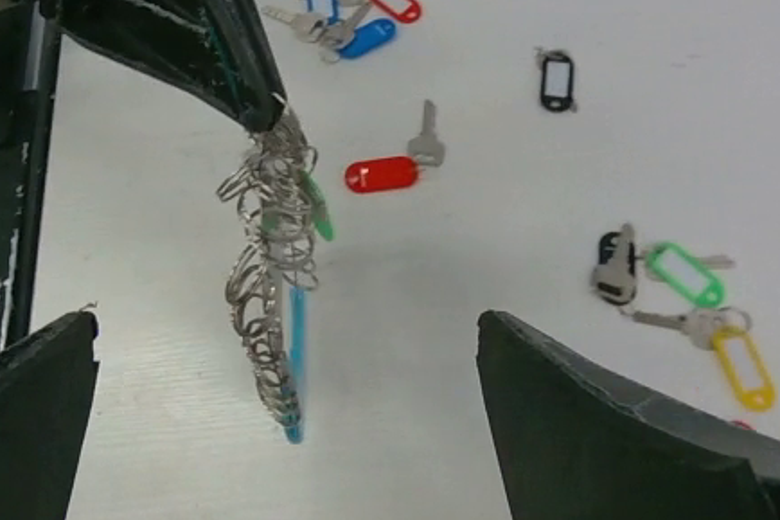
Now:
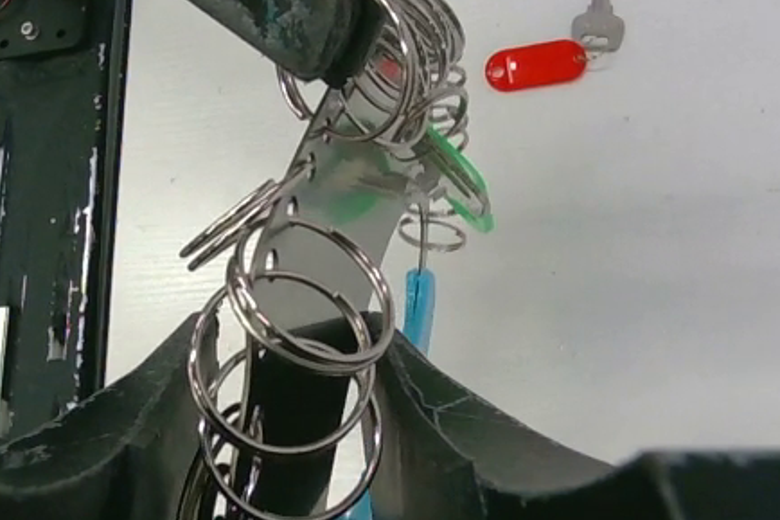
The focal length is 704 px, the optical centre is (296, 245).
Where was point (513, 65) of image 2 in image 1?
[364, 173]
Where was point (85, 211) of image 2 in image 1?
[5, 283]
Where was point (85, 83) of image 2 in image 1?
[9, 175]
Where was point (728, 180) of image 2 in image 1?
[519, 260]
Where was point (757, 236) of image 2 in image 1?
[540, 300]
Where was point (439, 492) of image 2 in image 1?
on the gripper
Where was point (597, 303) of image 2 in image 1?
[430, 352]
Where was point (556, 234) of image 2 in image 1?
[398, 300]
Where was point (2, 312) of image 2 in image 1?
out of view
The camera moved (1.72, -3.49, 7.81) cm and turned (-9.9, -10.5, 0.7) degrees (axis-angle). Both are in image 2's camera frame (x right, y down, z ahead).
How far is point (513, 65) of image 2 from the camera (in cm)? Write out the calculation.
Match in image 1: (364, 173)
Lens distortion: small
With the camera's turn undone = (364, 173) rotated by (9.9, 10.5, -0.7) degrees = (501, 40)
Disparity in y = 40 − 65 = -25 px
Pixels from centre = 40 − 245 = -205 px
Depth = (focal length × move down − pixels from centre × move ahead) ÷ disparity = (704 × (-3.49) − (-205) × 7.81) ÷ (-25) = (-2456.96 − (-1601.05)) ÷ (-25) = -855.91 ÷ (-25) = 34.2 cm
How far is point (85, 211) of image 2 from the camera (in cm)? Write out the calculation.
Match in image 1: (5, 283)
Lens distortion: small
With the camera's turn undone = (5, 283) rotated by (9.9, 10.5, -0.7) degrees = (146, 164)
Disparity in x = 146 − 85 = 61 px
Pixels from centre = 146 − 296 = -150 px
Depth = (focal length × move right − pixels from centre × move ahead) ÷ disparity = (704 × 1.72 − (-150) × 7.81) ÷ 61 = (1210.88 − (-1171.5)) ÷ 61 = 2382.38 ÷ 61 = 39.1 cm
